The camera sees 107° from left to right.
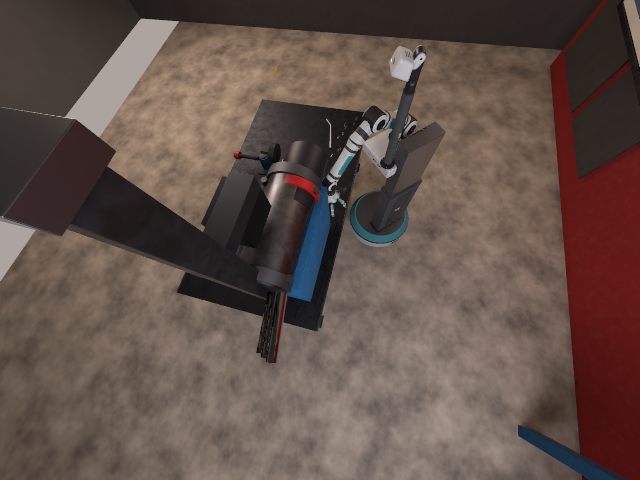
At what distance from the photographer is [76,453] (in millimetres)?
2162

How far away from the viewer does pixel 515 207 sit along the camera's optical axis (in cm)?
263.3

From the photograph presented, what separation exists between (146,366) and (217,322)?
78.7cm

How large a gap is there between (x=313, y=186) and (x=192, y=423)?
8.003ft

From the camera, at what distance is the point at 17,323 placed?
262.5 centimetres

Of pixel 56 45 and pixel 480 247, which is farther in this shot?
pixel 56 45

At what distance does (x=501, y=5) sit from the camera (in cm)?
311.4

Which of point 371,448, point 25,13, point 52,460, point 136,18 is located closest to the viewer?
point 371,448

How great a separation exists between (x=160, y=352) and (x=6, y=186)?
2.752m

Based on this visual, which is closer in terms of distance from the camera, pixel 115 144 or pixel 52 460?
pixel 52 460

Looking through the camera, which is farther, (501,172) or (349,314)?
(501,172)

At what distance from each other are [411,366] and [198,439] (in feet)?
6.645

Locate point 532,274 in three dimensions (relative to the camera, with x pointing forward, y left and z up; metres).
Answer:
(2.380, -2.126, -0.345)

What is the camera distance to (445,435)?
6.556ft

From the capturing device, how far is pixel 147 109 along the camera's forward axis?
11.880 feet

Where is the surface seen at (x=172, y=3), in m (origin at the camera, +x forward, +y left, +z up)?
(4.091, 2.536, 4.067)

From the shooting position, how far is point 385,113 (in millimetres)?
1161

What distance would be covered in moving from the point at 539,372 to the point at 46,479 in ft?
14.657

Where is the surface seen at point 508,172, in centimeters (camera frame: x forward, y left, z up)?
(278.5, -220.7, 79.0)

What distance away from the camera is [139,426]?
2.196 metres

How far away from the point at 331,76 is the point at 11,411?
17.553 ft

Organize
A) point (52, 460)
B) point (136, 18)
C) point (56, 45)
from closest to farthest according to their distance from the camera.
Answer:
point (52, 460), point (56, 45), point (136, 18)

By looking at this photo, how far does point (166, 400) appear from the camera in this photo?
7.387 ft
